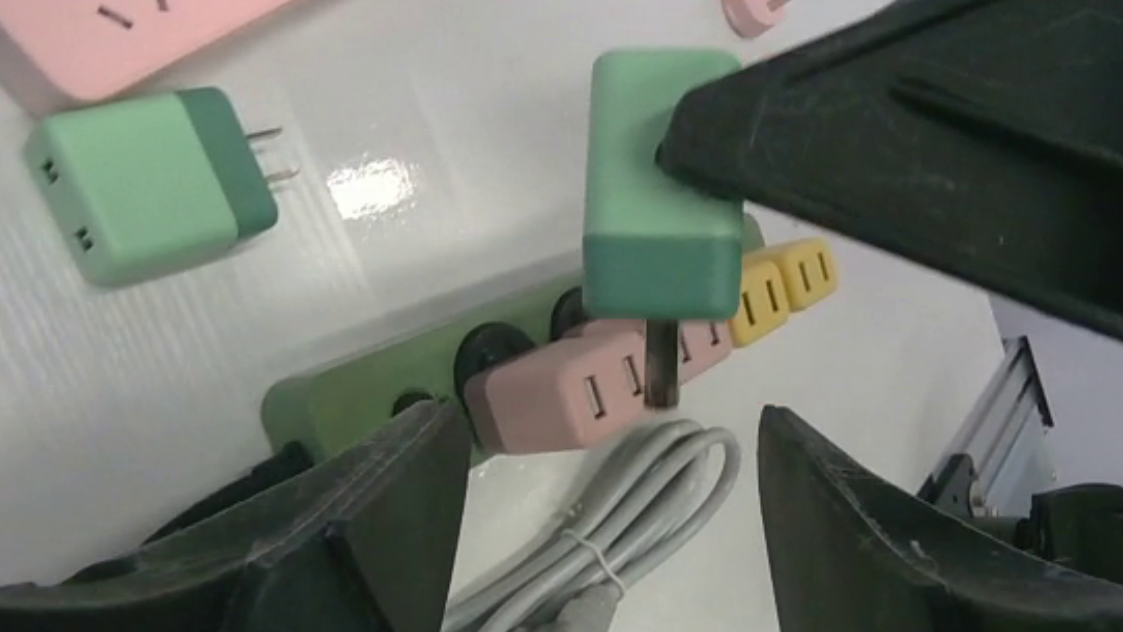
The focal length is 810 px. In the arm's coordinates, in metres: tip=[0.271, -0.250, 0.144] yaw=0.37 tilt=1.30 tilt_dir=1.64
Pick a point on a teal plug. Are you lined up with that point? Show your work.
Teal plug: at (154, 185)
Where the gripper would land, going straight down: (285, 465)
Offset right in the image ≈ -0.054 m
Offset up in the image ≈ 0.063 m
Image right, in the arm's axes = (cos(yaw), sin(yaw)) = (cos(0.37), sin(0.37)) = (0.932, 0.362)
Image up, in the arm's axes = (-sin(yaw), cos(yaw)) = (-0.362, 0.932)
Move = offset right × image right + offset up × image up = -0.054 × (0.932, 0.362) + 0.063 × (-0.362, 0.932) = (-0.073, 0.039) m
Target = tip + move = (0.271, -0.250) + (-0.073, 0.039) = (0.198, -0.211) m
Distance to move = √((-0.073)² + 0.039²) = 0.083 m
Lined up (within 0.02 m)? 0.083 ≥ 0.02, so no
